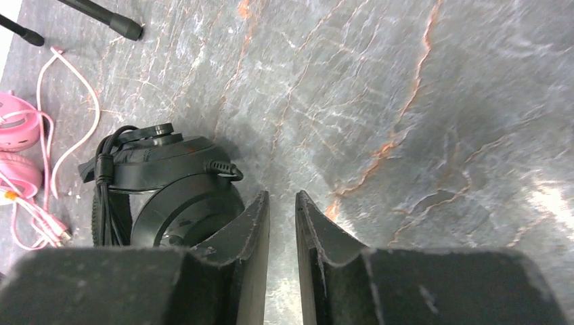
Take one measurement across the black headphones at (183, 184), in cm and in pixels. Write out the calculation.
True size: about 8.9 cm
Edges: (95, 188), (231, 182)
Apparent size = sqrt((231 - 95)^2 + (188 - 182)^2) = 136 px
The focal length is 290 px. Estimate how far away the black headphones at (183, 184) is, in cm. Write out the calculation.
Depth = focal length * true size / apparent size = 290 * 8.9 / 136 = 19.0 cm
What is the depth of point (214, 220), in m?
0.17
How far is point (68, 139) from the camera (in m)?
0.39
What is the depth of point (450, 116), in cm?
14.3
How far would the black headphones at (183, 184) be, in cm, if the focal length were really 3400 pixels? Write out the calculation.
Depth = focal length * true size / apparent size = 3400 * 8.9 / 136 = 222.5 cm
